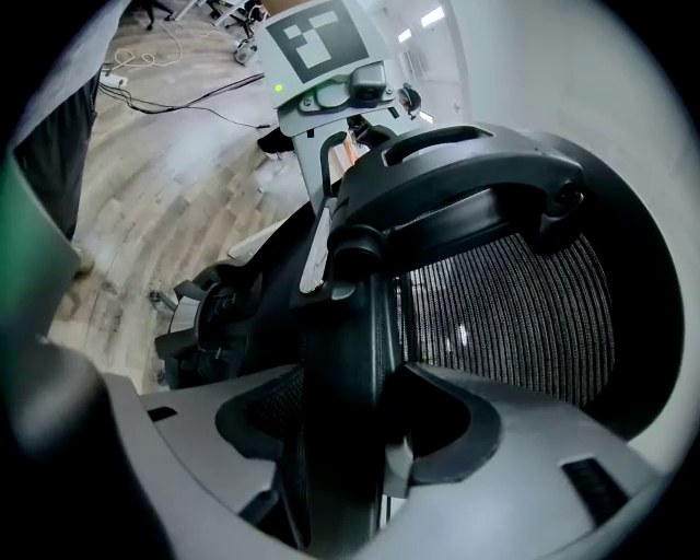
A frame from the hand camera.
With the surface at (214, 195) set to zero depth, the surface at (234, 161) sits at 0.172 metres.
With the surface at (229, 168) set to zero depth, the surface at (246, 181) sits at 0.180 metres.
With the surface at (201, 228) set to zero depth, the surface at (228, 224) sits at 0.202 metres.
Going straight from the surface at (246, 181) to the surface at (212, 217) covers 0.587 metres.
The actual distance between the surface at (228, 224) and the surface at (214, 195) is close to 0.278 metres.
Seen from the camera, the surface at (212, 217) lies at a depth of 1.010 metres.
As the crow flies, the surface at (201, 228) to the surface at (229, 168) is 0.687 metres.
